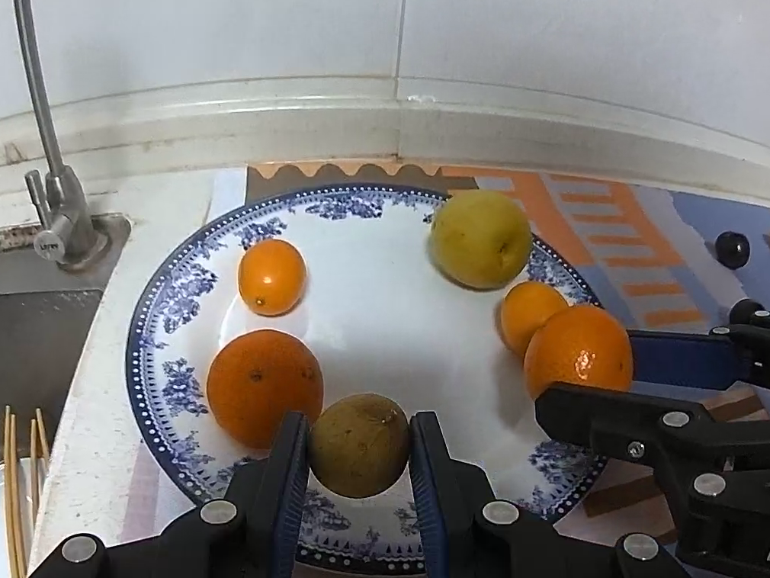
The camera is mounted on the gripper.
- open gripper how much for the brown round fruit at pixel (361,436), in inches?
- around 1 inch
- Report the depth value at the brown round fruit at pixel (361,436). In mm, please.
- around 105 millimetres
